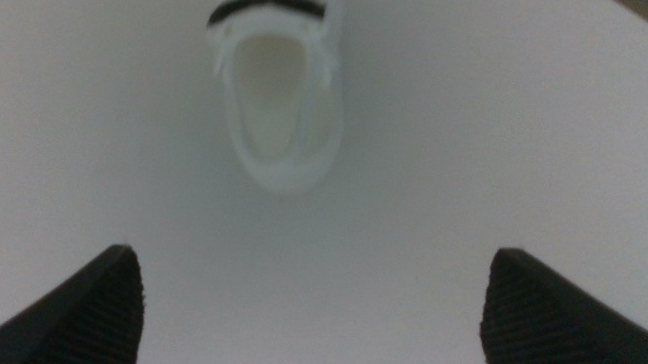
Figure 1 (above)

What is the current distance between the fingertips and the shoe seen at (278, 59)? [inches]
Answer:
My estimate: 5.4 inches.
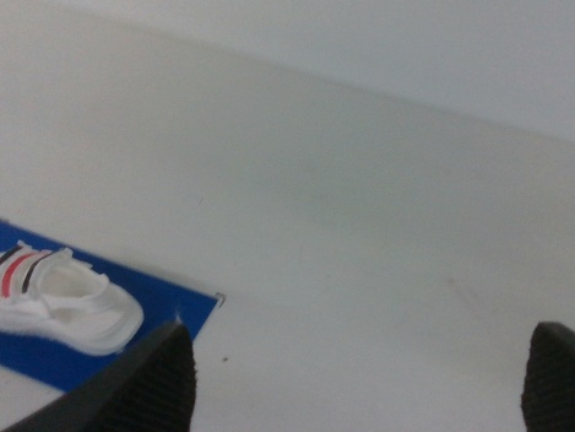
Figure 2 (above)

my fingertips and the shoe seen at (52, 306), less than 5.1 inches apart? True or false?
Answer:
false
